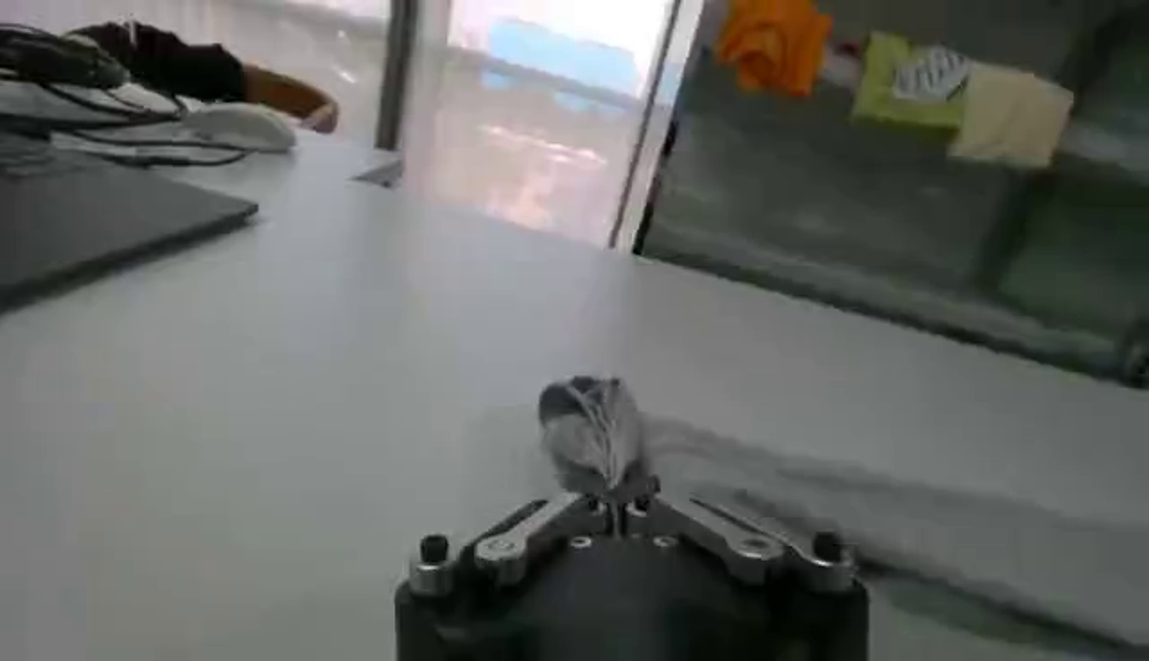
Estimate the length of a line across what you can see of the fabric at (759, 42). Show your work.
True size ≈ 17.9 cm
Endpoints: (720, 38), (823, 50)
Apparent size = √((823 − 720)² + (50 − 38)²) = 104 px
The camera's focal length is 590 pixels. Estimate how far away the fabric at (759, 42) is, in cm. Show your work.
Distance = focal length × true size / apparent size = 590 × 17.9 / 104 = 101.5 cm
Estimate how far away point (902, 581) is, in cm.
23.6
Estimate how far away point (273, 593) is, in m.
0.16
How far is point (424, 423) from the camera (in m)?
0.25
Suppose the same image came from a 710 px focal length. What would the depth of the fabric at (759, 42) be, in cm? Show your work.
Distance = focal length × true size / apparent size = 710 × 17.9 / 104 = 122.2 cm
